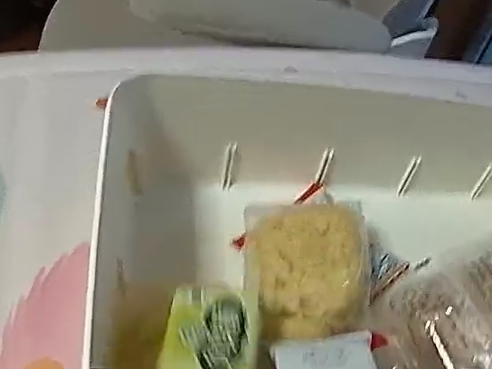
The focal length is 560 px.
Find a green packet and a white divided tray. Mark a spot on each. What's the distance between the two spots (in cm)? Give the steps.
Green packet: at (212, 336), depth ~ 23.3 cm
White divided tray: at (438, 174), depth ~ 36.3 cm
Gap across the image ~ 16.0 cm
Depth gap = 36.3 - 23.3 = 13.0 cm
Total distance = sqrt(gap across the image**2 + depth gap**2) = sqrt(16.0**2 + 13.0**2) = 20.6 cm
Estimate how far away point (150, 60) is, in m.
0.41
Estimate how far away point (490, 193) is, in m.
0.38
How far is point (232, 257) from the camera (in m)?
0.32
